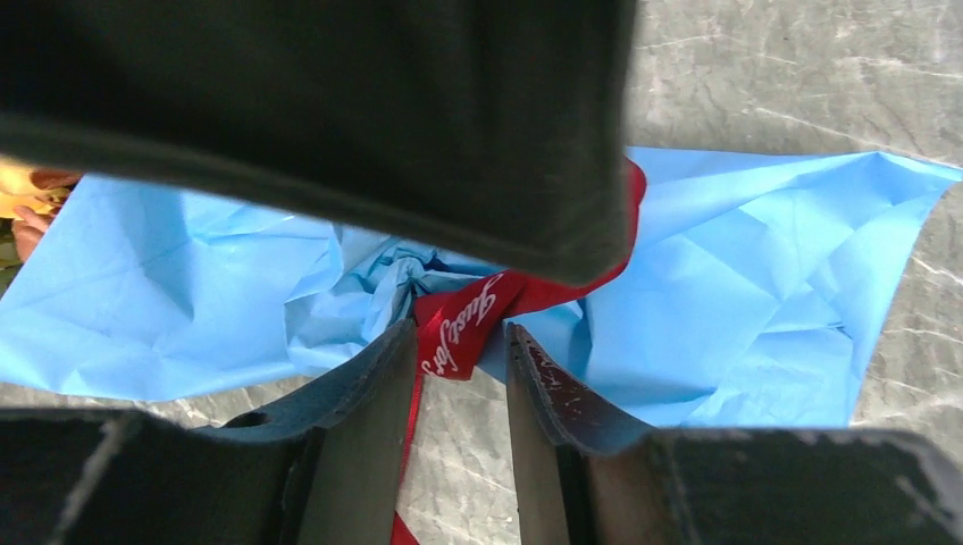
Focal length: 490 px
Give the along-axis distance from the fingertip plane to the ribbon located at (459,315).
1.1 centimeters.
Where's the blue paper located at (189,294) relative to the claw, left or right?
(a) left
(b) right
a
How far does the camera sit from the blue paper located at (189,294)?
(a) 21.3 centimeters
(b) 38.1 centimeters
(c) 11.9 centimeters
a
